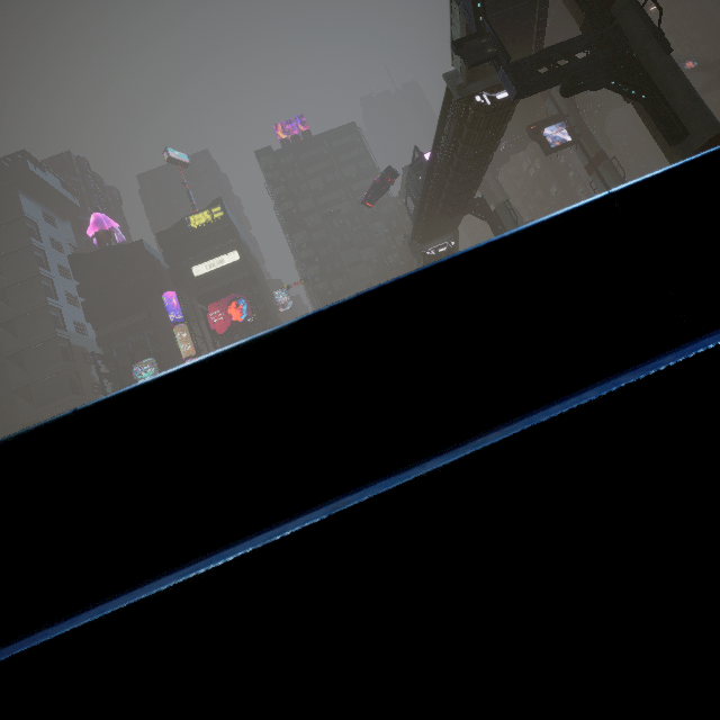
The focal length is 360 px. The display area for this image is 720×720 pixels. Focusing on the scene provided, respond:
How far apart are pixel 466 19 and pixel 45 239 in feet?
265

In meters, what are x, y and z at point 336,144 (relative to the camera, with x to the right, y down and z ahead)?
(-3.92, -36.62, 61.19)

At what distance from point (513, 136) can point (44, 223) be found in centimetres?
8312

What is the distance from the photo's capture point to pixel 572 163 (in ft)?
197

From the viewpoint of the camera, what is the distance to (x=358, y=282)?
55031 millimetres

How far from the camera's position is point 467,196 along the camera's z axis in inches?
1185

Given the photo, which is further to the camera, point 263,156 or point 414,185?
point 263,156

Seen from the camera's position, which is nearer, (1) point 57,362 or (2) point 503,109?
(2) point 503,109

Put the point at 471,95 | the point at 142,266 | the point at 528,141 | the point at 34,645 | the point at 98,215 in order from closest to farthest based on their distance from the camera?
the point at 34,645 < the point at 471,95 < the point at 528,141 < the point at 142,266 < the point at 98,215

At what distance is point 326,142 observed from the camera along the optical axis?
201 ft

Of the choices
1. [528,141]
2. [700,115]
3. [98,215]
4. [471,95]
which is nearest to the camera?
[700,115]

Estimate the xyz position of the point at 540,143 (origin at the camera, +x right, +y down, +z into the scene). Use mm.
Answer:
(16818, -20171, 33531)

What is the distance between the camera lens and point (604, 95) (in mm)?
47594

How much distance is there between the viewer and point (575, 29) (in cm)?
3550

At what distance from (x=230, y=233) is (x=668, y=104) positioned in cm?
5499

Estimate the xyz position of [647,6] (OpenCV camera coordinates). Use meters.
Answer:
(34.98, -43.06, 43.81)

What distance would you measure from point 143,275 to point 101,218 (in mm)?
13528

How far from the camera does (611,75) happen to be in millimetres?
16625

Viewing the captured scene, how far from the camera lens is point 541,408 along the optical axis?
26.4 inches

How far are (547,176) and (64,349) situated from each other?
8915cm

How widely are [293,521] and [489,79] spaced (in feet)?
89.4

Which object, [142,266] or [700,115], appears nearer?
[700,115]

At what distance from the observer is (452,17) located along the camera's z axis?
19.5 metres
